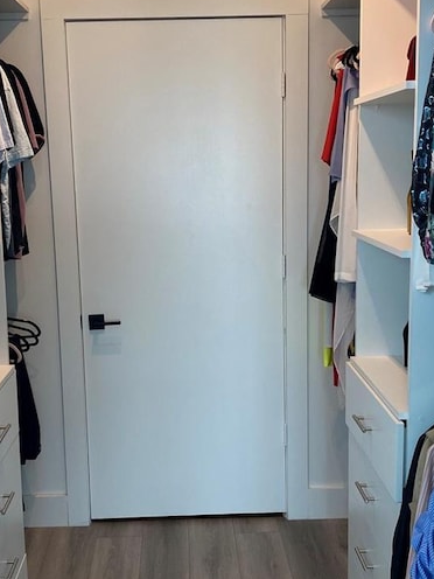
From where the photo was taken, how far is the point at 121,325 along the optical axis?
3.06m

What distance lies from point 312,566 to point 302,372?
2.56ft

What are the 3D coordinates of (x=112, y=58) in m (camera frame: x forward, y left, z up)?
(2.88, 0.42, 0.93)

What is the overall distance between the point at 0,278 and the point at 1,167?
16.7 inches

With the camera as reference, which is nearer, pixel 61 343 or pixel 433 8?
pixel 433 8

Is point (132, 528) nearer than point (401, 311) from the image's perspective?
No

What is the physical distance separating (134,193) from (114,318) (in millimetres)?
538

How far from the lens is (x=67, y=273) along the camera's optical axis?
118 inches

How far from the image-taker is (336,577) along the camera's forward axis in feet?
9.10

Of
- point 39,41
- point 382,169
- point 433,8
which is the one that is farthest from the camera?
point 39,41

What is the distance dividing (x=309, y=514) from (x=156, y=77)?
1993 millimetres

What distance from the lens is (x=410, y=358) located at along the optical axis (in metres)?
1.91

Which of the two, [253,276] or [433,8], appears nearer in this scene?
[433,8]

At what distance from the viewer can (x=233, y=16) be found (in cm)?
287

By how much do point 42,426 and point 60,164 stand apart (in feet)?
3.72

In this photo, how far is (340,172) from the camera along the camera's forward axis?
8.96ft

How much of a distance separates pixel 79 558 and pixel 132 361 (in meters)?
0.83

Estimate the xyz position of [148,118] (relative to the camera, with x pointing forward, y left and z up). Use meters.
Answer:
(2.93, 0.28, 0.70)

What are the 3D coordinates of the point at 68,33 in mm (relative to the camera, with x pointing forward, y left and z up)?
(2853, 596, 1024)

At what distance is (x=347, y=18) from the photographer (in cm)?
289

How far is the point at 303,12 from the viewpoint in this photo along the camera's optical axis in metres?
2.86

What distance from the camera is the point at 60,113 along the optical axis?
2.89 meters

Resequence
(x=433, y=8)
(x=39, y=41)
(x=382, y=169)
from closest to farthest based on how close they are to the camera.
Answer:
(x=433, y=8) < (x=382, y=169) < (x=39, y=41)
